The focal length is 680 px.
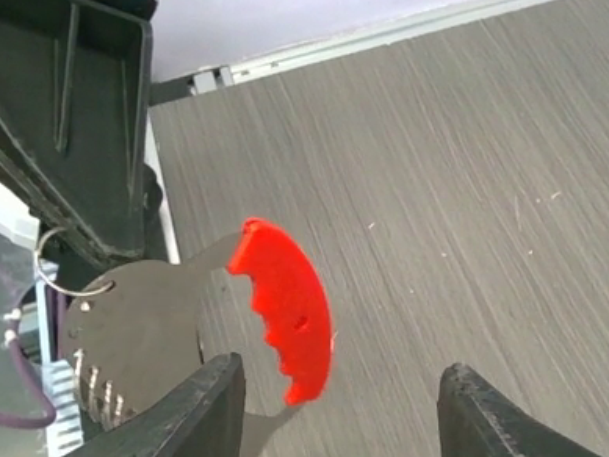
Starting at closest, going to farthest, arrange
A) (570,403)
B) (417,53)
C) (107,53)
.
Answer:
(107,53), (570,403), (417,53)

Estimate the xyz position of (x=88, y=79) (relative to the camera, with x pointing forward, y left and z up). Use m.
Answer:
(0.221, 0.067, 0.046)

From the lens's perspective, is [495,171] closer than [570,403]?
No

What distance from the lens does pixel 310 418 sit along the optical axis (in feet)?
1.641

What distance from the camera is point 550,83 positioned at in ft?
2.205

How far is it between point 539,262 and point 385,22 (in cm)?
37.8

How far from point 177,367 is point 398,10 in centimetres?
69.6

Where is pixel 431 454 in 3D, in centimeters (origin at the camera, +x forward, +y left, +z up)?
(47.3, -9.2, -16.4)

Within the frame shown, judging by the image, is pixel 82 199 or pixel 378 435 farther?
pixel 378 435

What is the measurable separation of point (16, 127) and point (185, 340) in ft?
0.250

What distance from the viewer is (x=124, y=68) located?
0.755 feet

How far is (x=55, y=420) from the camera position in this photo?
1.718 feet

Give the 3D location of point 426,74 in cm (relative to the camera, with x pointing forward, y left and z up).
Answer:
(70.0, -12.6, 15.6)

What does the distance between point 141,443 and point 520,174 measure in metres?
0.566

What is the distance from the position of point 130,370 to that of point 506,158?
1.640ft

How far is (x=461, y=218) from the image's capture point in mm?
591

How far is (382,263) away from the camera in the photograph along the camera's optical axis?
0.573 m

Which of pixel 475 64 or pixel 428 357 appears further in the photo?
pixel 475 64

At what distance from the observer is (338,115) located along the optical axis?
681 millimetres

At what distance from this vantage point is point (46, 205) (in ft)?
0.668

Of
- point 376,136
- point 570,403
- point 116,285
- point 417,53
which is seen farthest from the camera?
point 417,53

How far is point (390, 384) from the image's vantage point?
509mm

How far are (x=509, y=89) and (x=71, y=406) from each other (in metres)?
0.495
